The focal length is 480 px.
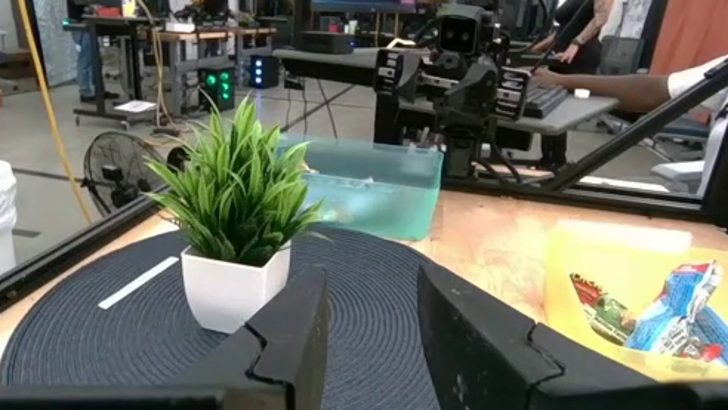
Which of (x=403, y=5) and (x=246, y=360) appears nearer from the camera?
(x=246, y=360)

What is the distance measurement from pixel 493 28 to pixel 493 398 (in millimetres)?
544

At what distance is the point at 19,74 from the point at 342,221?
5.54 m

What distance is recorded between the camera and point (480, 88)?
53.6 cm

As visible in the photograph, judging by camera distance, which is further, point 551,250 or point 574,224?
point 574,224

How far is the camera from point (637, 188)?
0.79 metres

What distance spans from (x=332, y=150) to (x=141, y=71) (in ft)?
13.37

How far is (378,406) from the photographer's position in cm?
32.7

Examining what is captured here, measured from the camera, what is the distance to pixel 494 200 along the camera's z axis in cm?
74.2

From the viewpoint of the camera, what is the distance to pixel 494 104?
1.815ft

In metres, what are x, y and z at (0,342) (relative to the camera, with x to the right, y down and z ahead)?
(-0.272, 0.103, 0.336)

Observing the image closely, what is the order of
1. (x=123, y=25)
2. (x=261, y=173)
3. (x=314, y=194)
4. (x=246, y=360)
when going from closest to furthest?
(x=246, y=360) < (x=261, y=173) < (x=314, y=194) < (x=123, y=25)

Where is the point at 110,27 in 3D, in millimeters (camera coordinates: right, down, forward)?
(-2083, -1457, 3720)

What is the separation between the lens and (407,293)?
1.525 ft

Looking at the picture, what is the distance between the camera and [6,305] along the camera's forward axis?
373mm

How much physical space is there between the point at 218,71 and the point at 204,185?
465.6 cm

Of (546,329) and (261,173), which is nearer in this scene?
(546,329)

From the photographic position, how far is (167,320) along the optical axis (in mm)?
384

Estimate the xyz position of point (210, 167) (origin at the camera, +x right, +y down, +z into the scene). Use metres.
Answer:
(-0.109, -0.026, 0.331)

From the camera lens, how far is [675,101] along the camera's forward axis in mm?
687

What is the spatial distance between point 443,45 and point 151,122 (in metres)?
3.74

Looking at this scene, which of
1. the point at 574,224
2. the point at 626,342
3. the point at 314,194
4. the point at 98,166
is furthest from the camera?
the point at 98,166

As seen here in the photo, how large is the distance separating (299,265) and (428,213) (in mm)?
171
